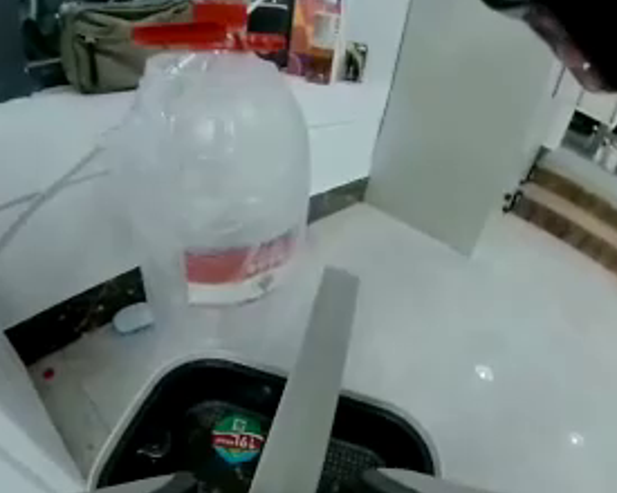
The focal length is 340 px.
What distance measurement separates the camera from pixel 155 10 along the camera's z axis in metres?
0.54

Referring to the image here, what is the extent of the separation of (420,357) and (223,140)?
1.833ft

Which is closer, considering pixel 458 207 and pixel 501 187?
pixel 501 187

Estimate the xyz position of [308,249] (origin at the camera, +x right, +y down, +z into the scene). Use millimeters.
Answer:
(0, 8, 932)

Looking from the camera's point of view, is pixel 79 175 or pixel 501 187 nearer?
pixel 79 175

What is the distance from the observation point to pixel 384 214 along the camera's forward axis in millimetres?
1191

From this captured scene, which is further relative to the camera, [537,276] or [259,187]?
[537,276]

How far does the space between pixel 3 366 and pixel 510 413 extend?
847 millimetres

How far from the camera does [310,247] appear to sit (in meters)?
0.94

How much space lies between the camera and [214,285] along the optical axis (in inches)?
17.76

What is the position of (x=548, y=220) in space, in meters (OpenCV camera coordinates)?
(1.071, -0.150, 1.385)

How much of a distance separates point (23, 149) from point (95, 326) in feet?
1.17

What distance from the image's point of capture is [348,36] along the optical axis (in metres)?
0.89

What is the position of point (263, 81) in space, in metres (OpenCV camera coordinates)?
(-0.052, -0.204, 0.406)

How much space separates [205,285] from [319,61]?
2.289ft

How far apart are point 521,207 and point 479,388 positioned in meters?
1.15

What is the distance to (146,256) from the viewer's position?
0.45 metres

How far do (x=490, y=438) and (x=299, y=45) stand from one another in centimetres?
105.8

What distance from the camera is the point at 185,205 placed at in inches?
14.64

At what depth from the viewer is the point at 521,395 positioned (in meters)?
0.61

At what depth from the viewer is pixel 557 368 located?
0.69m

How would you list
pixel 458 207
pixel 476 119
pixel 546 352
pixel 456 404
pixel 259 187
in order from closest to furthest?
pixel 259 187 → pixel 456 404 → pixel 546 352 → pixel 476 119 → pixel 458 207

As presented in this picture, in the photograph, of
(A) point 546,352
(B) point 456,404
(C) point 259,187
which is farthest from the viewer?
(A) point 546,352
